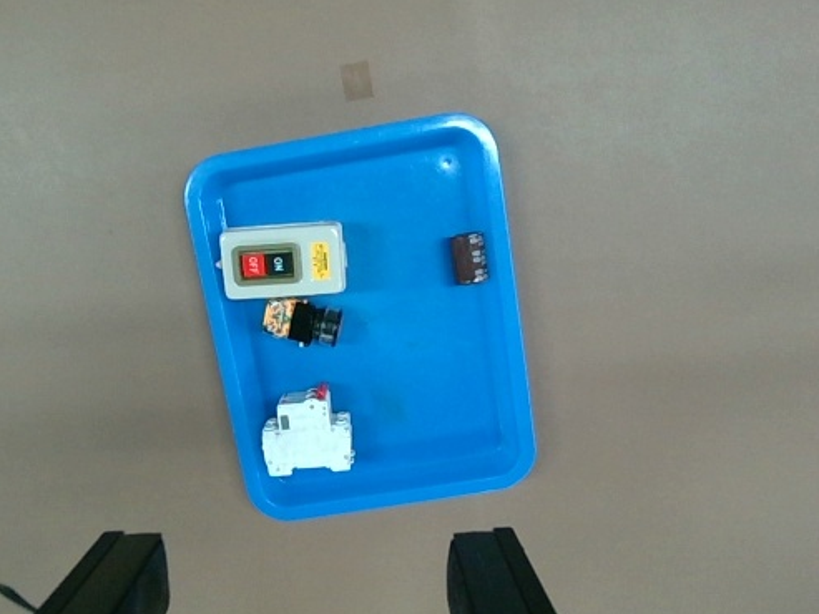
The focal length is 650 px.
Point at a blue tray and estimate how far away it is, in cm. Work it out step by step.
Location: (427, 374)
Opposite edges: (334, 134), (395, 504)
Apparent size = √((395 - 334)² + (504 - 134)²) = 375 px
Real size ≈ 33.0 cm
Depth = focal length · real size / apparent size = 650 · 33.0 / 375 = 57.2 cm
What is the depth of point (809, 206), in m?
0.556
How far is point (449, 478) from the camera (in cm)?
58.8
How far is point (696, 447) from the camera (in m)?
0.601
